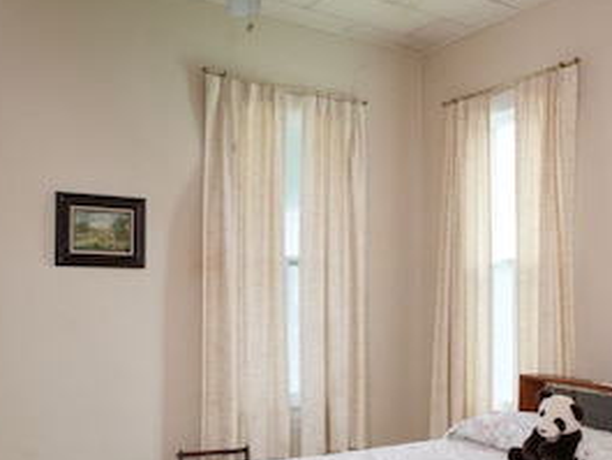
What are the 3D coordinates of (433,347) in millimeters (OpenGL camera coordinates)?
(905, -837, -4547)

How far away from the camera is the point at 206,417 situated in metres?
3.96

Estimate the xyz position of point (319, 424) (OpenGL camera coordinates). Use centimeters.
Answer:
(10, -128, -429)

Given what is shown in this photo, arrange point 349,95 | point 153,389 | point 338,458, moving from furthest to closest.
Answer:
point 349,95 > point 153,389 > point 338,458

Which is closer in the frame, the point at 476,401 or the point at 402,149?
the point at 476,401

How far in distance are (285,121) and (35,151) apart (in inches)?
57.6

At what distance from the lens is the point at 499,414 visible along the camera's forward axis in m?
3.20

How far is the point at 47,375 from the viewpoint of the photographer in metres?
3.70

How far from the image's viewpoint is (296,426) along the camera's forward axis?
4309 millimetres

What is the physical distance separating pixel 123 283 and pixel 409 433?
7.58 ft

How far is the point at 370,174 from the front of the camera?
189 inches

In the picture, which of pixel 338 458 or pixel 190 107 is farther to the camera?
pixel 190 107

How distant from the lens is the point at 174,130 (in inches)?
163

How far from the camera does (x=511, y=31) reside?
4.24 metres

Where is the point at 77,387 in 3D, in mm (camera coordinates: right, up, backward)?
(-1243, -882, -3757)

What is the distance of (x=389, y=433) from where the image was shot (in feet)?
15.6

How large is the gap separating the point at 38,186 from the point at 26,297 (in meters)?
0.60

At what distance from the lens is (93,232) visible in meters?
3.86

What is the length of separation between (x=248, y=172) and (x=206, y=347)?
111 centimetres

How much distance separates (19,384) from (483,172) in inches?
118

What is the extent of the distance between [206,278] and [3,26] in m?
1.69

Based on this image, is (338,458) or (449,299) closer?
(338,458)

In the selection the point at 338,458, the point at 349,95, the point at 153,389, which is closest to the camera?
the point at 338,458
